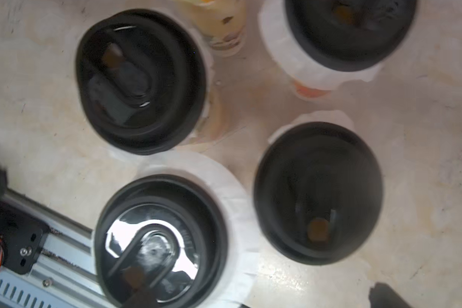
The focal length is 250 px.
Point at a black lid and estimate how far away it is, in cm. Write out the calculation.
Location: (317, 187)
Endpoints: (256, 178), (379, 209)
Size in the image = sqrt((379 - 256)^2 + (209 - 178)^2) = 127 px
Physical size: about 8.2 cm
Distance = focal length * physical size / size in the image = 250 * 8.2 / 127 = 16.1 cm
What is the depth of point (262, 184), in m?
0.17
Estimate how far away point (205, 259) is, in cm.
16.0
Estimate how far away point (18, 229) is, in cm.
34.9
